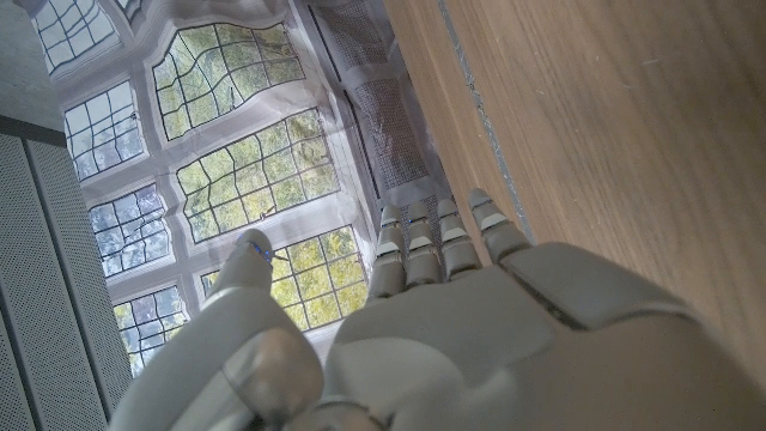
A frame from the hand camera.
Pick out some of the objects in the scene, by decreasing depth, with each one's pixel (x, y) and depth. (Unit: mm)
grey perforated panel: [110, 346], 1198 mm
grey perforated panel: [358, 42], 564 mm
grey perforated panel: [399, 162], 538 mm

